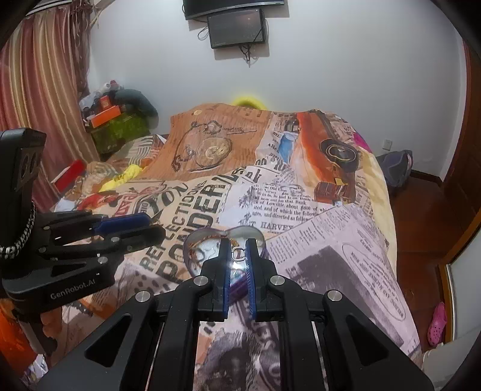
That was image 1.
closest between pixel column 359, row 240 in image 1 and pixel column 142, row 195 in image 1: Pixel column 359, row 240 in image 1.
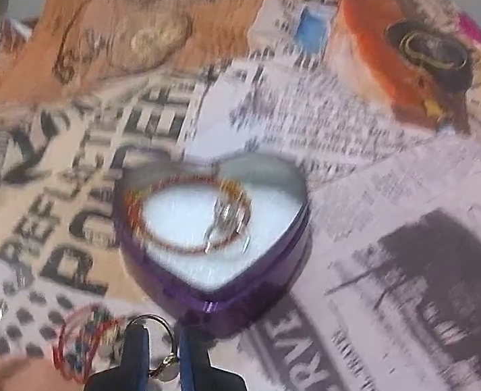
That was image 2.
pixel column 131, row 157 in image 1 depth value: 1001 millimetres.
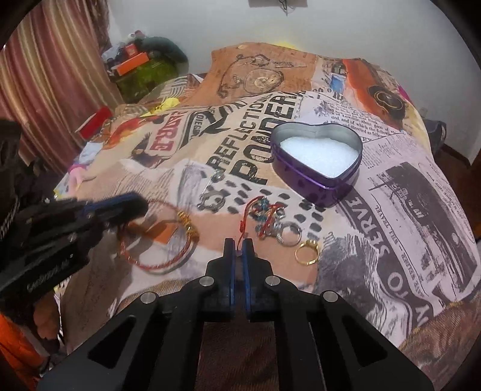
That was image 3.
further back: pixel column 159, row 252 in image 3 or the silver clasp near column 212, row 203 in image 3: The silver clasp near column 212, row 203 in image 3.
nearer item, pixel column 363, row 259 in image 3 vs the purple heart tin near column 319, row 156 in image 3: Pixel column 363, row 259 in image 3.
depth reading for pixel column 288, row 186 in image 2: 215 millimetres.
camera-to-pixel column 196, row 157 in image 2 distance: 277 millimetres.
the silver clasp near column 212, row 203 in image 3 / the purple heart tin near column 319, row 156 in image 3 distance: 112 millimetres.
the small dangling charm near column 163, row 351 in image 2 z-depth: 171 millimetres.
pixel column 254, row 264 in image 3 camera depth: 93 millimetres.
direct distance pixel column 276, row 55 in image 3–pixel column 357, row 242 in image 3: 651 millimetres.
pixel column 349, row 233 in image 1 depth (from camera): 223 millimetres.
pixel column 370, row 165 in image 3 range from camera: 172 millimetres.
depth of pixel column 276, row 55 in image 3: 491 millimetres.
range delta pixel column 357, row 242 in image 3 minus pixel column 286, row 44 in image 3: -833 millimetres.
